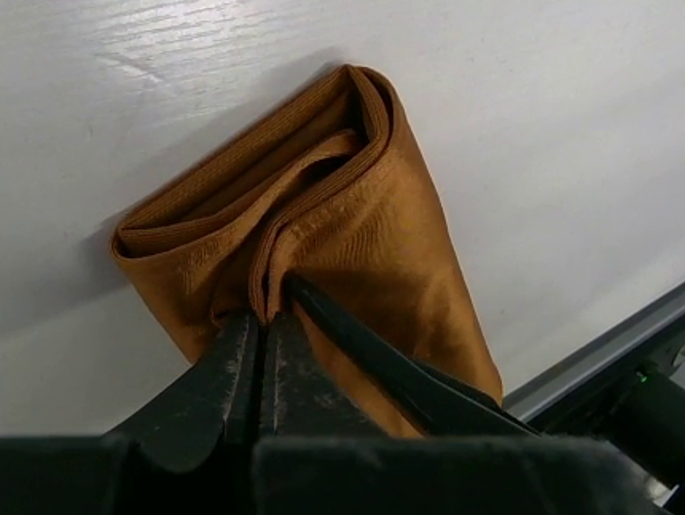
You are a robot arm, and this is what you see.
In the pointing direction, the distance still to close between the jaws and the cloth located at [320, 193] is 2.6 centimeters.
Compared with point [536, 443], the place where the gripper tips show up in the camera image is higher.
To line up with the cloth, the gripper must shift right.
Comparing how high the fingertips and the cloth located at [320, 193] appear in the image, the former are lower.
